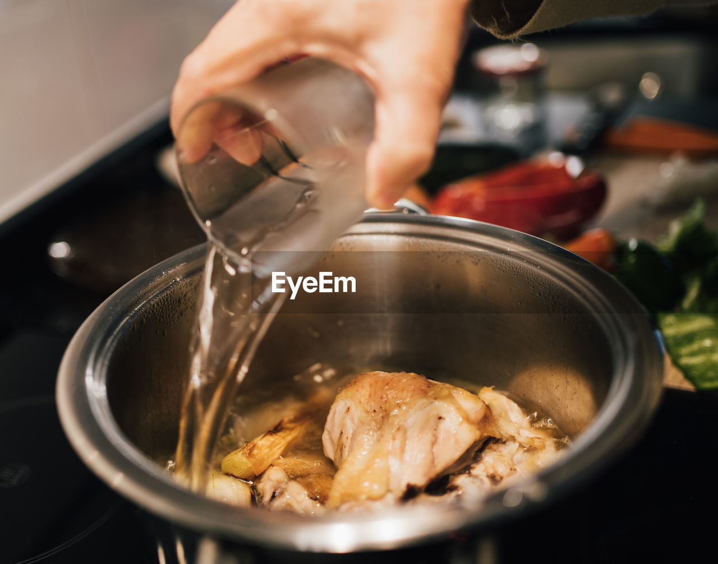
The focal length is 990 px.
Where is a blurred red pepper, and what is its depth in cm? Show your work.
Pixel: (526, 199)
Edges: (435, 198), (604, 198)
Apparent size = 604 - 435 = 169 px
Actual size: about 10.4 cm
Depth = focal length * actual size / apparent size = 990 * 10.4 / 169 = 60.9 cm
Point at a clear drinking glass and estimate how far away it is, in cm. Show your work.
Pixel: (281, 161)
Edges: (215, 244), (350, 72)
Apparent size = sqrt((350 - 215)^2 + (244 - 72)^2) = 219 px
Actual size: about 7.7 cm
Depth = focal length * actual size / apparent size = 990 * 7.7 / 219 = 34.8 cm
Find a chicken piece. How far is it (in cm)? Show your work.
Pixel: (399, 435)
Edges: (327, 456), (485, 406)
Apparent size = sqrt((485 - 327)^2 + (456 - 406)^2) = 166 px
Actual size: about 6.1 cm
Depth = focal length * actual size / apparent size = 990 * 6.1 / 166 = 36.4 cm
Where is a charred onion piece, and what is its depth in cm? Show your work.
Pixel: (264, 448)
Edges: (228, 474), (309, 416)
Apparent size = sqrt((309 - 228)^2 + (474 - 416)^2) = 100 px
Actual size: about 3.9 cm
Depth = focal length * actual size / apparent size = 990 * 3.9 / 100 = 38.6 cm
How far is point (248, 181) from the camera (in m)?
0.36
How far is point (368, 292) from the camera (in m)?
0.44
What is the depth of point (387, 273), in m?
0.43
